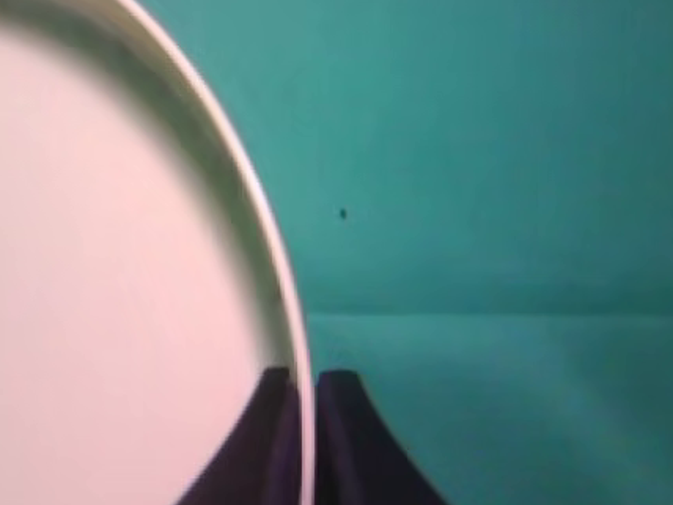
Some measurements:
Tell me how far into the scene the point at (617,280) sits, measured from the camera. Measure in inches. The camera is 12.5 in from the point at (617,280).
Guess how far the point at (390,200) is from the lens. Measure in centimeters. Depth: 31.3 cm.
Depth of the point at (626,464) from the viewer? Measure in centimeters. I'd say 31.8 cm.
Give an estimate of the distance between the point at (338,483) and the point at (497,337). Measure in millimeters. About 240 mm, straight-line.
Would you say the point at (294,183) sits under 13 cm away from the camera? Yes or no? no
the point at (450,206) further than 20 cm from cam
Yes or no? yes
